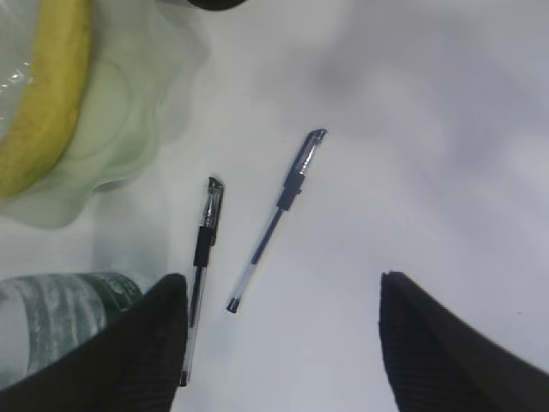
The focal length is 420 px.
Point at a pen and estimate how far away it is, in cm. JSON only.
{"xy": [298, 171], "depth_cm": 31.9}
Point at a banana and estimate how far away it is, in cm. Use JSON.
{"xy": [39, 135], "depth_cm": 32.2}
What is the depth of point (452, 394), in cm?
7.5
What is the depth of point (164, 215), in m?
0.333
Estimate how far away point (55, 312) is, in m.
0.209
